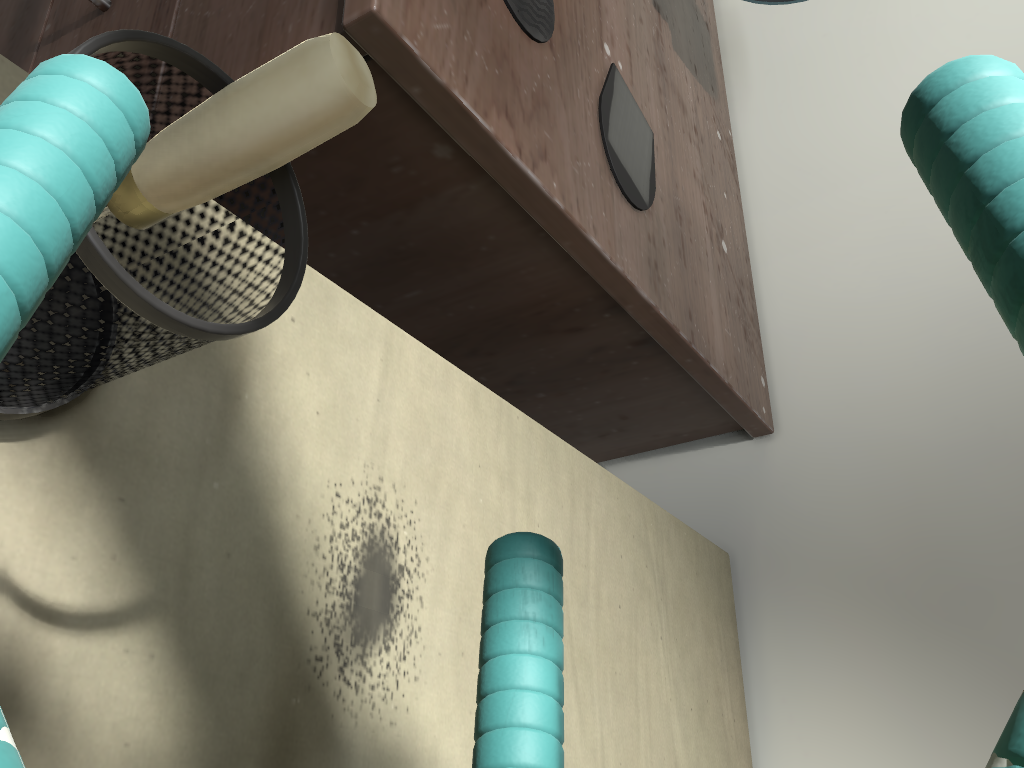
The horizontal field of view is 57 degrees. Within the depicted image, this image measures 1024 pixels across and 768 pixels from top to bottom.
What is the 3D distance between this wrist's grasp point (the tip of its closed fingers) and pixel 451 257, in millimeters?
517

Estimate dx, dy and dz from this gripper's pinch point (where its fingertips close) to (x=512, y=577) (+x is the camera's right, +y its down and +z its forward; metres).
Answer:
(-0.001, 0.045, 0.028)

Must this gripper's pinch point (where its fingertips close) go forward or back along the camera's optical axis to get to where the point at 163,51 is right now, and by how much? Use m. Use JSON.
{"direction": "forward", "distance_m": 0.119}

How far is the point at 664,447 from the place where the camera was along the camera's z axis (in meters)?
0.94

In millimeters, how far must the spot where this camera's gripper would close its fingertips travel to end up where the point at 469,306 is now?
569

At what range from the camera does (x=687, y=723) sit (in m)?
0.66

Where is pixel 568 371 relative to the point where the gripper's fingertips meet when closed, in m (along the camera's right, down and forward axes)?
(0.046, 0.002, 0.658)

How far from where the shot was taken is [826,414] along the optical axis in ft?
2.81

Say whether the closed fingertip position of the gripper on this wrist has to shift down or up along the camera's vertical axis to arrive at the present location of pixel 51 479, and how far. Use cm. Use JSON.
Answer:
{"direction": "down", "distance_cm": 4.2}

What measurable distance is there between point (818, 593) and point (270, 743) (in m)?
0.58

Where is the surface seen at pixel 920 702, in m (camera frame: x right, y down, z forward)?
(0.316, 0.247, 0.725)

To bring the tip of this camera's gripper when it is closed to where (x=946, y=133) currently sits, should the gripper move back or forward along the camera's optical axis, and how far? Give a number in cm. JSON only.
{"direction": "back", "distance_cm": 3.3}

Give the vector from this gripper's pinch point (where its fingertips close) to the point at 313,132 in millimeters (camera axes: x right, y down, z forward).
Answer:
(-54, -54, 117)

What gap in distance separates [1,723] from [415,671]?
376mm

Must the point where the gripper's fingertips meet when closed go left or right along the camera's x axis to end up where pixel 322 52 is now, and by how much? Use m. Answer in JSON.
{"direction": "left", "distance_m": 0.050}

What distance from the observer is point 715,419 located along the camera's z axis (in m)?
0.87

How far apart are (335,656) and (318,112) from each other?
23.0 centimetres

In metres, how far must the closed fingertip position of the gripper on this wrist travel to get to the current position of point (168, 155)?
0.16

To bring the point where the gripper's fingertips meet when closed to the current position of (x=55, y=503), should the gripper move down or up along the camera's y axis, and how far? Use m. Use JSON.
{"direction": "down", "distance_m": 0.050}

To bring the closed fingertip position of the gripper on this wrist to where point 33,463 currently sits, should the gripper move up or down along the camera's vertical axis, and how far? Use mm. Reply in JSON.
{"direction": "down", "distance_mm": 37}
